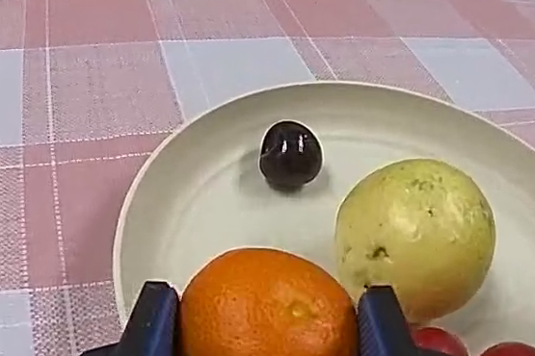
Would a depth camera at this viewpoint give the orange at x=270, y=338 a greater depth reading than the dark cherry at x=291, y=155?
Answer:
no
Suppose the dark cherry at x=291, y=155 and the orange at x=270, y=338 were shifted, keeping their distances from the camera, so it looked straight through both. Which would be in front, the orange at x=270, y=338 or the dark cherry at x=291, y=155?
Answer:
the orange
